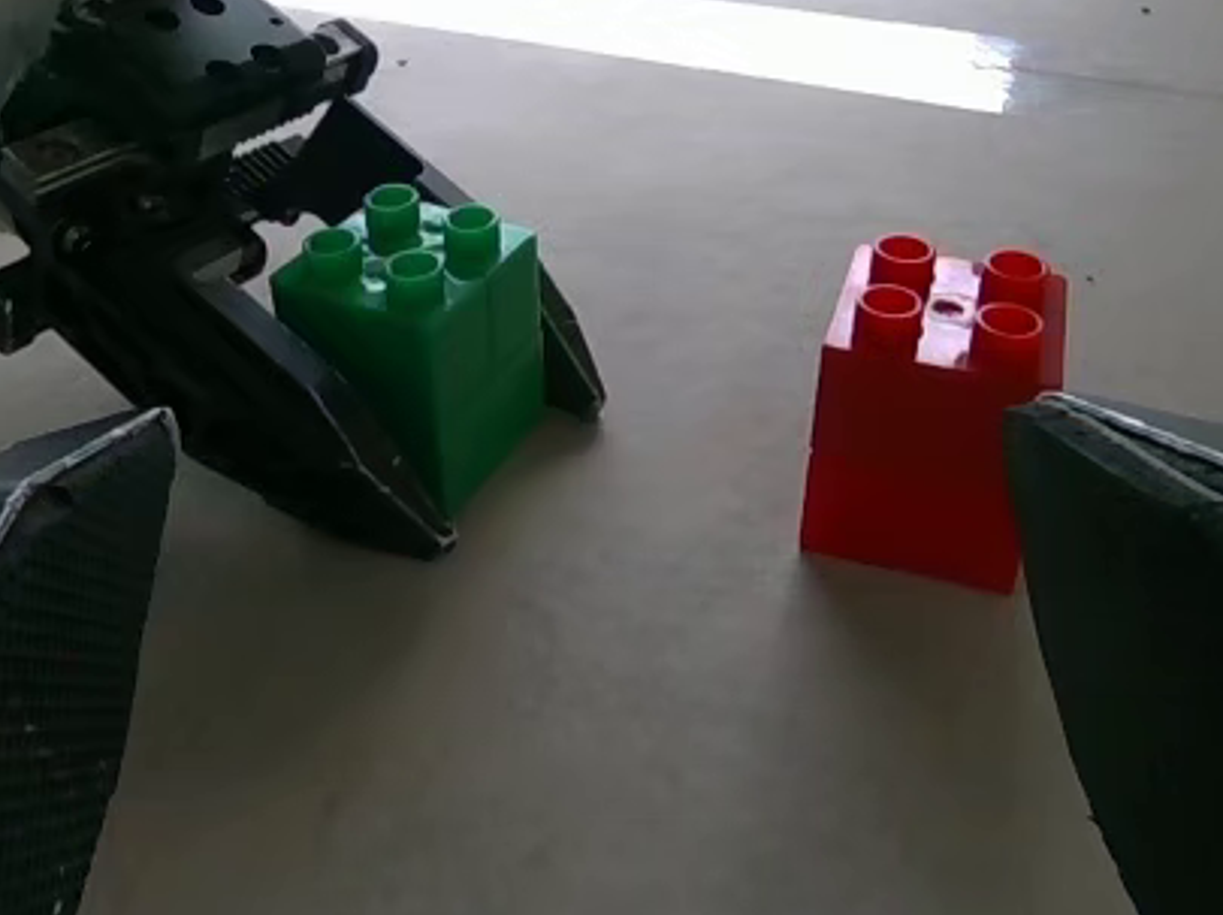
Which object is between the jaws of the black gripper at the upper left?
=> The green block
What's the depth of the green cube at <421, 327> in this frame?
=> 18.1cm
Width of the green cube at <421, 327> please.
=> 3.7cm
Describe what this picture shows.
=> A wrist-camera view shows a green toy block between the jaws of a black gripper on the left and a red toy block standing on a grey surface on the right, with the camera's own dark fingers at the edges.
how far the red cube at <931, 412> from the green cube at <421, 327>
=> 7.3cm
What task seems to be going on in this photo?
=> Robot grippers appear to be picking up or handling toy building blocks.
